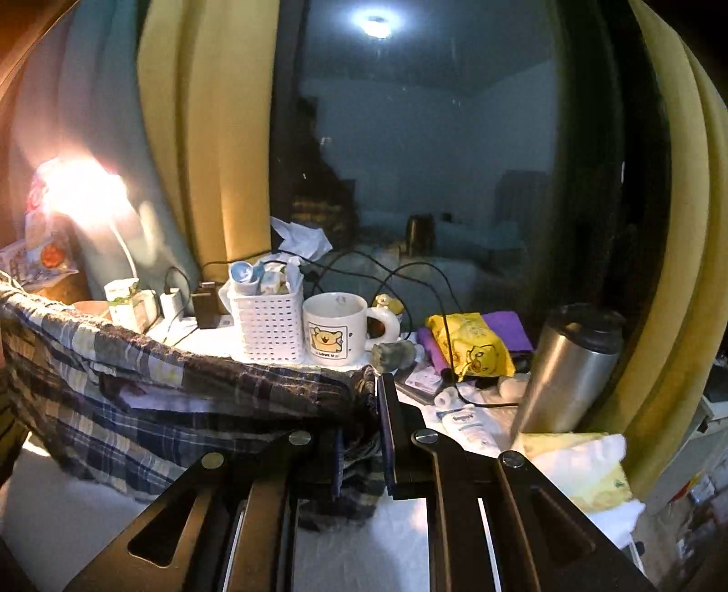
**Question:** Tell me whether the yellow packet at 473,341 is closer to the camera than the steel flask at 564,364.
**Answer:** No.

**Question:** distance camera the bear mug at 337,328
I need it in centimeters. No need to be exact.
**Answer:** 38

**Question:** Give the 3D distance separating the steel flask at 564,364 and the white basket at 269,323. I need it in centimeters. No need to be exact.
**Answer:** 36

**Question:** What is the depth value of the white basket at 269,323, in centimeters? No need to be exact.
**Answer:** 37

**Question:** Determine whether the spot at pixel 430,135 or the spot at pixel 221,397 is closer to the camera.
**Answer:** spot at pixel 221,397

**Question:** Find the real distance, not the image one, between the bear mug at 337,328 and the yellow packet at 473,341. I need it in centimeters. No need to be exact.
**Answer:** 19

